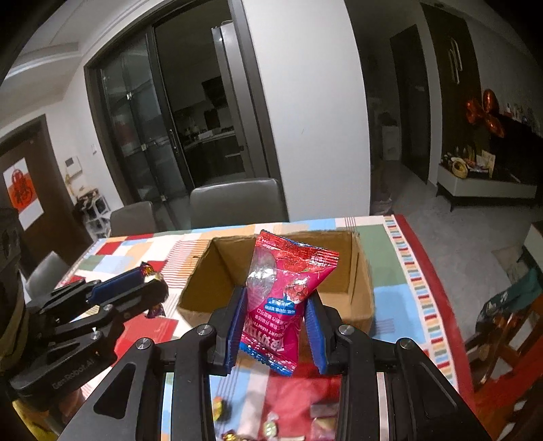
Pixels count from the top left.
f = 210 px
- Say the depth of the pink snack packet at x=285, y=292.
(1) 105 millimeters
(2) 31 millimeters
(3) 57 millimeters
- (1)
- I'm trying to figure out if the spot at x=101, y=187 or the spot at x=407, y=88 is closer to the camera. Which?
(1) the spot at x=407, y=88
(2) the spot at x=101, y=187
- (2)
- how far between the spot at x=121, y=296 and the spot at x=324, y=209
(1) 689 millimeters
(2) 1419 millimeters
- (2)
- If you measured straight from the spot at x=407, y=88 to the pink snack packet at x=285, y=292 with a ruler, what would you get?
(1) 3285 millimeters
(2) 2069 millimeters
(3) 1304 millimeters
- (1)
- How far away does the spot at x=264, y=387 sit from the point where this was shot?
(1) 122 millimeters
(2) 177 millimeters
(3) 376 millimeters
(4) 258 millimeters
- (4)
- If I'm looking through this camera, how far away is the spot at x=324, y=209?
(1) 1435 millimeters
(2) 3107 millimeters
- (1)
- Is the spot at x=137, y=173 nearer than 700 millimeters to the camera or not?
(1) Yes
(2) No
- (2)
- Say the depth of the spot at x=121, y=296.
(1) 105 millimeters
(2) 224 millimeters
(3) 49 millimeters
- (1)
